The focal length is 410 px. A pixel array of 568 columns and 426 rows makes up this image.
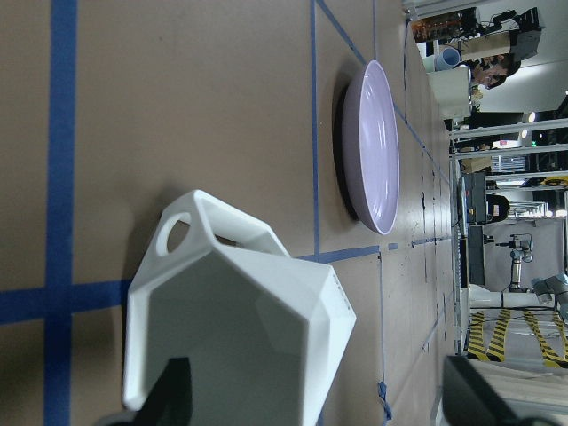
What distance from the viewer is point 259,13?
0.903 ft

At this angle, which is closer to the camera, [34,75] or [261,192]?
[34,75]

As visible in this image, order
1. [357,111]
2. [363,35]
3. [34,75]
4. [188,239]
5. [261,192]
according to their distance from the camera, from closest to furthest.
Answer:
[34,75] → [188,239] → [261,192] → [357,111] → [363,35]

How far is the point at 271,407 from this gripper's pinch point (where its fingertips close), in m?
0.030

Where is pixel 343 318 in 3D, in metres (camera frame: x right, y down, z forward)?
(0.023, 0.044, 0.172)

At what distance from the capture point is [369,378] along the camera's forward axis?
0.502m

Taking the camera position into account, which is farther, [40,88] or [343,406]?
[343,406]

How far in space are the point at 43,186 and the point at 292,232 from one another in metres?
0.197

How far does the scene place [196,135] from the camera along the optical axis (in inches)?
8.29

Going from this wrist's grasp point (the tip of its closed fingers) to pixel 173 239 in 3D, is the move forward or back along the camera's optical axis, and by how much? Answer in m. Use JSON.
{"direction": "forward", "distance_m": 0.025}

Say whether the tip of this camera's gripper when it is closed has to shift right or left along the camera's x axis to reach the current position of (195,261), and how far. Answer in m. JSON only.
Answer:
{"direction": "left", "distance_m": 0.046}

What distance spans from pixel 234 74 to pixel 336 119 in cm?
19.1

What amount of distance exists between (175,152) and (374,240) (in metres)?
0.393

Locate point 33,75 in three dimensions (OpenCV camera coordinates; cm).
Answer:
(-8.3, -4.5, 13.4)

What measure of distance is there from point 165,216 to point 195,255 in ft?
0.130

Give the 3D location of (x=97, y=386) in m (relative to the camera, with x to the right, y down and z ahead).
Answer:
(-0.071, 0.065, 0.152)

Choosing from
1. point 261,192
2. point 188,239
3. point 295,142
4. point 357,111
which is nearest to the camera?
point 188,239

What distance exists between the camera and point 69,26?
14.7 centimetres

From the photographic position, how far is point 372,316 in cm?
52.1

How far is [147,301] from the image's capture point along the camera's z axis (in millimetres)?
163

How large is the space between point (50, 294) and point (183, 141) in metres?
0.093

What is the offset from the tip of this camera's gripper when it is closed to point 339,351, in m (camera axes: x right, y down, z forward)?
(0.009, -0.001, 0.008)

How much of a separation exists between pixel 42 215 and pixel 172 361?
0.065 m

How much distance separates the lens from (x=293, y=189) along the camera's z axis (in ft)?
1.039

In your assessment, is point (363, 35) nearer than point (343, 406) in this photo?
No

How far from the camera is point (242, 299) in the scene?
0.474 feet

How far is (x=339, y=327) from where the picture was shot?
165 mm
